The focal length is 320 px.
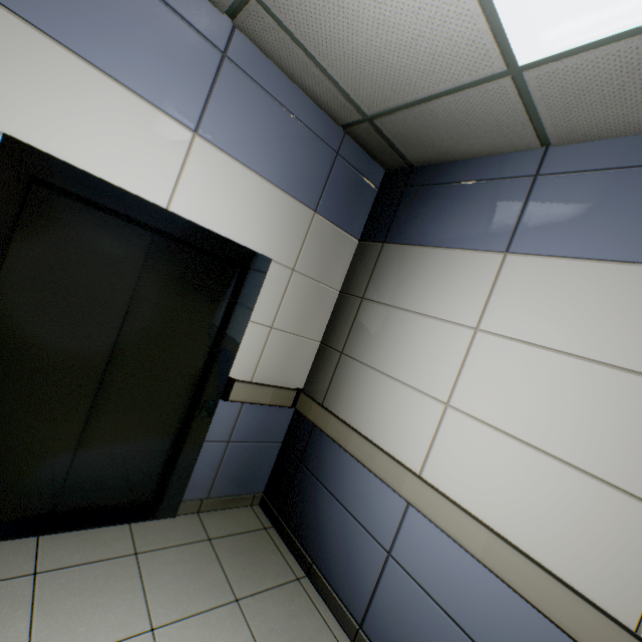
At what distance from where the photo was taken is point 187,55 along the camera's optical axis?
5.99 ft

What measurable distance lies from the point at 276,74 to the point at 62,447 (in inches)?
110

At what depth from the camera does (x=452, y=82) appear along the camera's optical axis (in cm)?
175

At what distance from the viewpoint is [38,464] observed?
197 cm

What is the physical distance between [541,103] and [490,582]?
246 centimetres

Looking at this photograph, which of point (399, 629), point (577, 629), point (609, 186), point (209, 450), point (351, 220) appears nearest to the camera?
point (577, 629)

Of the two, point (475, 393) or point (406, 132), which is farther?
point (406, 132)

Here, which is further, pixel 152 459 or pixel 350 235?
pixel 350 235

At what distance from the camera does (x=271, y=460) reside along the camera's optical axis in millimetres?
2969

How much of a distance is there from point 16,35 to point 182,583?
298 cm

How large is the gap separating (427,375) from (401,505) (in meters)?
0.83

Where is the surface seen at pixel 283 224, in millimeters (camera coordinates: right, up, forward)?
(-287, 739, 2451)

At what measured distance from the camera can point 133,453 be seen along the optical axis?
2305 mm

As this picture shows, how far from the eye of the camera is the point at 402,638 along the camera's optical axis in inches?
71.8

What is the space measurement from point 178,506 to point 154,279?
5.67 ft

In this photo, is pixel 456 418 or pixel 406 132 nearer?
pixel 456 418

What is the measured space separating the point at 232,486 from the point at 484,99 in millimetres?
3284

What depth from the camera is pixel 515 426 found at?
170 cm

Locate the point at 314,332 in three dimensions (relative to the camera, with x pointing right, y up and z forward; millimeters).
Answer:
(-59, -104, 2904)

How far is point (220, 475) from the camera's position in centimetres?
267

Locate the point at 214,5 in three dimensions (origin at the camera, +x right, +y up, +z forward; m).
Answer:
(-0.61, 1.81, 1.84)

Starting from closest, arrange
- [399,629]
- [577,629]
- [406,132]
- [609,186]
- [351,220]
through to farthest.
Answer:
[577,629], [609,186], [399,629], [406,132], [351,220]

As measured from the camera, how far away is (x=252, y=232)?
232 cm
